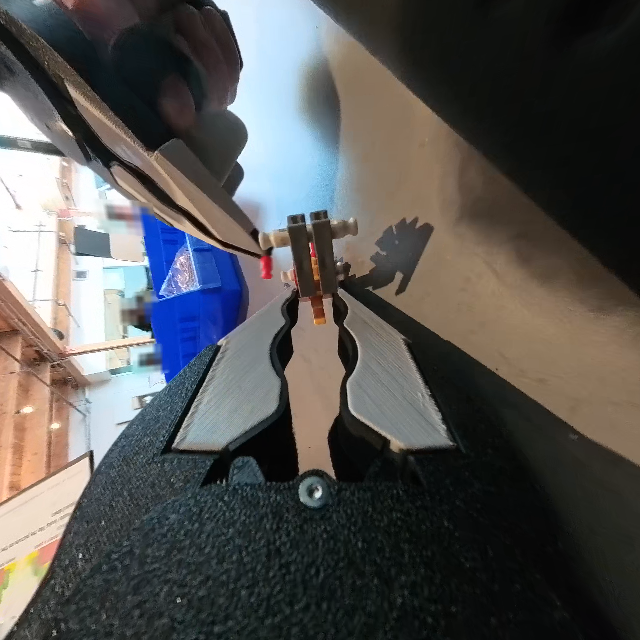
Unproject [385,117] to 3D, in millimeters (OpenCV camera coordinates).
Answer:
(27, -83, 110)

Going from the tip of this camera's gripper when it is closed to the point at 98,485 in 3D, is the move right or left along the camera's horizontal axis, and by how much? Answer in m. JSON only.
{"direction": "left", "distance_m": 0.046}

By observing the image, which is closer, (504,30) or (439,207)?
(504,30)

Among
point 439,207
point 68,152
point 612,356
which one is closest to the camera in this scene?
point 612,356

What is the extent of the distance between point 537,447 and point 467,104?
9.7cm

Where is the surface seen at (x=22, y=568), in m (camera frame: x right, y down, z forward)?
(-0.284, 0.237, 0.256)

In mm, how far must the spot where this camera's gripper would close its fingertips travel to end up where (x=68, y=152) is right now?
171

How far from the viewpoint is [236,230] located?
5.51 inches

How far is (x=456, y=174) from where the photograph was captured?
8.8 cm

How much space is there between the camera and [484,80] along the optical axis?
63 mm

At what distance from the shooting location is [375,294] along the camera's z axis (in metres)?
0.129

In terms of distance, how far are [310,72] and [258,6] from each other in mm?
106

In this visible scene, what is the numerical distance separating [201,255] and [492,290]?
1.053 ft

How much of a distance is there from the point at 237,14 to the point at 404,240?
280mm

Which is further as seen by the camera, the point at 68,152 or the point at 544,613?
the point at 68,152

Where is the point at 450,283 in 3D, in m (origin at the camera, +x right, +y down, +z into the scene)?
(0.046, -0.013, 0.095)

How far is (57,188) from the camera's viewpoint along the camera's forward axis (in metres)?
4.823

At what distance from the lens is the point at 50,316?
486.2cm

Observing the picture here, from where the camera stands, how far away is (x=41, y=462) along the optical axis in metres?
4.238

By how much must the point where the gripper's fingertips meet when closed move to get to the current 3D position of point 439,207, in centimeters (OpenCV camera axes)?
(4.2, -2.4, -5.7)

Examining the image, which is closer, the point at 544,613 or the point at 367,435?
the point at 544,613

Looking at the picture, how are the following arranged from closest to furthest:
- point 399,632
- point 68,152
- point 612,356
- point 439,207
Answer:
1. point 399,632
2. point 612,356
3. point 439,207
4. point 68,152

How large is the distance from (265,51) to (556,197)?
234 mm

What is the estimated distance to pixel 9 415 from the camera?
394.1cm

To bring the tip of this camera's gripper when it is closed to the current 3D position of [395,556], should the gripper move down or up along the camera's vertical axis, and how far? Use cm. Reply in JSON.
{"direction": "down", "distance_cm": 5.4}

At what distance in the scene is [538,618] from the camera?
0.123ft

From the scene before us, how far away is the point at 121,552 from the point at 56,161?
6.993 meters
